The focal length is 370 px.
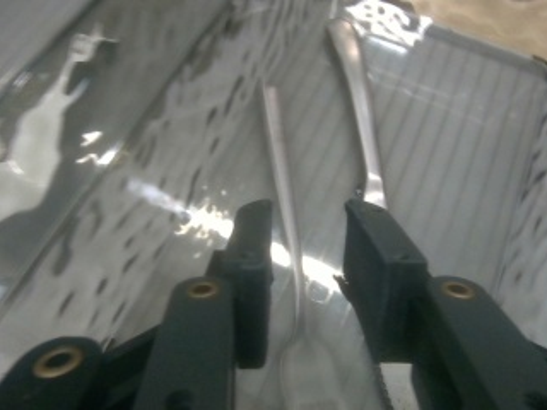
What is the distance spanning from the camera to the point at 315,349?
0.542 feet

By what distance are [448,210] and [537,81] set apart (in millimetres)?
106

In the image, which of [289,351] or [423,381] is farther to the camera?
[289,351]

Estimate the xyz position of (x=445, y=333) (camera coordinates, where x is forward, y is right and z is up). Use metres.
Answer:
(0.060, 0.028, -0.021)

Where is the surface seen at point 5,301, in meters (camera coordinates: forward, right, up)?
(0.097, -0.070, -0.025)

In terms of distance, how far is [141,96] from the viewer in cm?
18.3

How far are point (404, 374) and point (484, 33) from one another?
0.203 m

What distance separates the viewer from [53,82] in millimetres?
134

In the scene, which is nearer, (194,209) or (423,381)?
(423,381)

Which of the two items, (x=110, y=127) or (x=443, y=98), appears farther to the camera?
(x=443, y=98)

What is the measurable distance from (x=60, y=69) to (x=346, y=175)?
0.441ft

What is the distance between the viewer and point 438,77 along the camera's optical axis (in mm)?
217

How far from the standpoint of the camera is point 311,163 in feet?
0.648

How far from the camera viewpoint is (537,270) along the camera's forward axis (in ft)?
0.493

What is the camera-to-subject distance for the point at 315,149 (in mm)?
200

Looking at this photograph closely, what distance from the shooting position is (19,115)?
12.7 cm

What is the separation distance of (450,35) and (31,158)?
0.237 m

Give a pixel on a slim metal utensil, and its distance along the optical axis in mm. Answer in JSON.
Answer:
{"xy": [286, 190], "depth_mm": 189}
